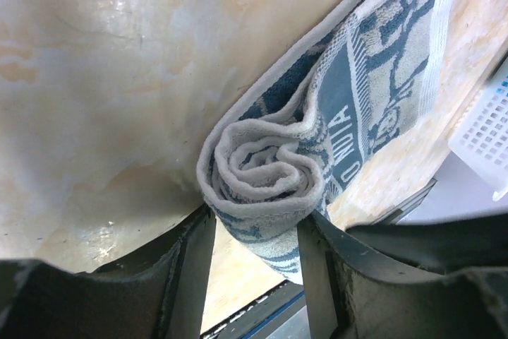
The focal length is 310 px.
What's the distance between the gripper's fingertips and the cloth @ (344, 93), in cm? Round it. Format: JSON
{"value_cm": 7}
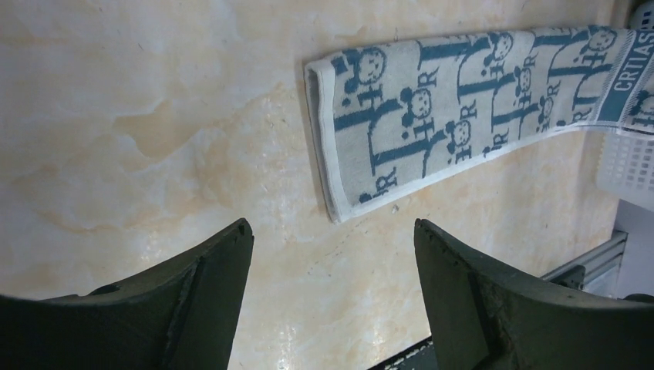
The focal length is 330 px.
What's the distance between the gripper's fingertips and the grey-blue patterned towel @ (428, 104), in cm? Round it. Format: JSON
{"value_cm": 18}
